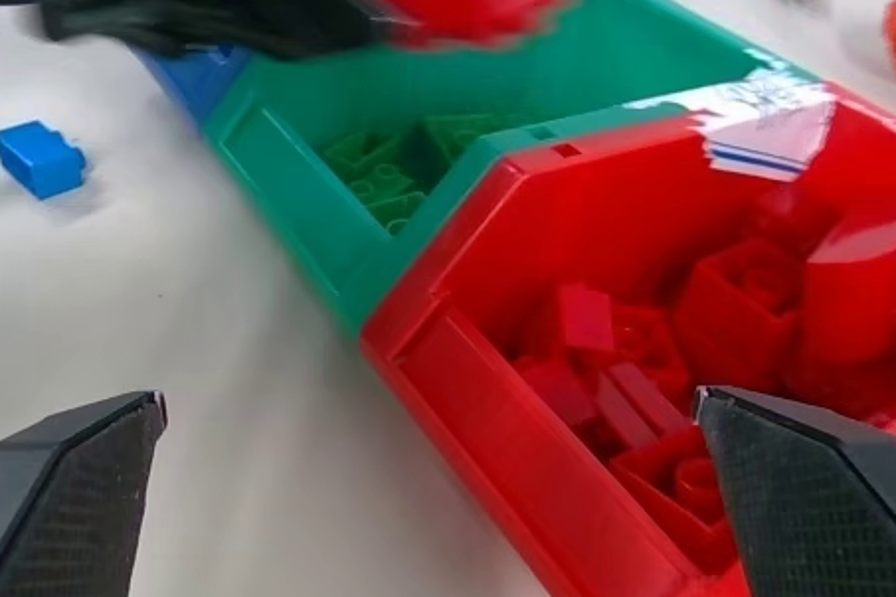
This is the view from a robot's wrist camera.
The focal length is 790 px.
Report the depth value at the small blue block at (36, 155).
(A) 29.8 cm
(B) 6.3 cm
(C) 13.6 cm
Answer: (A)
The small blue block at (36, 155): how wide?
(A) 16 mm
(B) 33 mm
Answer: (B)
